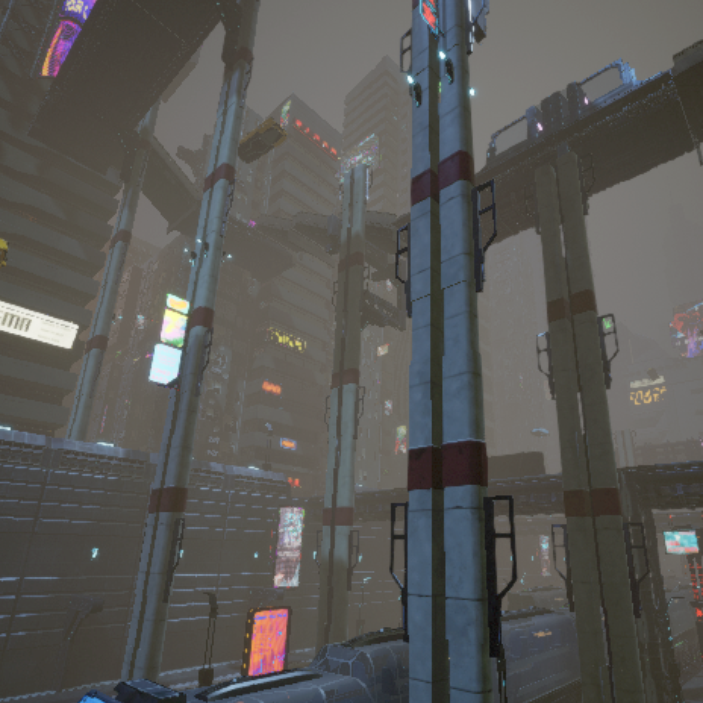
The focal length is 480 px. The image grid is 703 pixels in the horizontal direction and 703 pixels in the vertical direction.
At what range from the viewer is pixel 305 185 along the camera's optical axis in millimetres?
68029

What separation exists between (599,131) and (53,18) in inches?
2084

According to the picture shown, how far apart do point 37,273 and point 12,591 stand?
26.8 m

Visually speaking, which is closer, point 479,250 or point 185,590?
point 479,250

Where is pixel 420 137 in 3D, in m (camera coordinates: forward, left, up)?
(16.73, -2.39, 7.08)

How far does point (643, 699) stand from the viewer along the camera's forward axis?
1531cm

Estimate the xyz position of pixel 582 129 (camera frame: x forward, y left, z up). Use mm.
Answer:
(26770, -12809, 12124)

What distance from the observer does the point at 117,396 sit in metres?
67.2

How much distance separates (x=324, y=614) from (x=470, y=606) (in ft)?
66.1

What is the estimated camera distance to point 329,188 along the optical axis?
71727 mm

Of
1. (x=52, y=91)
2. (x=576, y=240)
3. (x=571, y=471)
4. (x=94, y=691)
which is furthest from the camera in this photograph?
(x=52, y=91)

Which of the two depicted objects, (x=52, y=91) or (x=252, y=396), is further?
(x=252, y=396)

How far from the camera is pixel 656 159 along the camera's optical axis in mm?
27282

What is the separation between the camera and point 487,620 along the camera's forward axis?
10.1 metres

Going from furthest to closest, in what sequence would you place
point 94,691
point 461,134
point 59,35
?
point 59,35, point 461,134, point 94,691

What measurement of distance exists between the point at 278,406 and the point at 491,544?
46250 millimetres

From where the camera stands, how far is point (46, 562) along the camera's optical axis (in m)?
28.8

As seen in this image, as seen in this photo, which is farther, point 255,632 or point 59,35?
point 59,35

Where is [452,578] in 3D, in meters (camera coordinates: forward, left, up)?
(10.68, -2.36, -5.28)

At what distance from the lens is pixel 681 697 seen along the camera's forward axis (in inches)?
836

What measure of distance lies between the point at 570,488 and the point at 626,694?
24.7 feet

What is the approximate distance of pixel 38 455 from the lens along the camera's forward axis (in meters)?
30.6

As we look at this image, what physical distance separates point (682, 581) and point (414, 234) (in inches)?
3089
